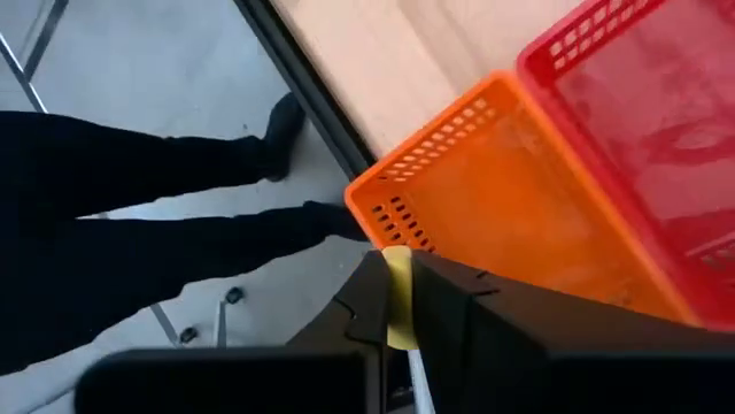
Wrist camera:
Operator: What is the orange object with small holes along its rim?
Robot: An open basket
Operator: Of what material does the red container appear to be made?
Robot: Plastic
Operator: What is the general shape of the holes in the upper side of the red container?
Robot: Roughly rectangular
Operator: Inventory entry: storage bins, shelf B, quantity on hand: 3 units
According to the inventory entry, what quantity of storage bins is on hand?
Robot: 3 units
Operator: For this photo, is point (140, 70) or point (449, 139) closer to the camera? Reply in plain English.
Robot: From the camera's viewpoint, the closer of point (140, 70) and point (449, 139) is point (449, 139).
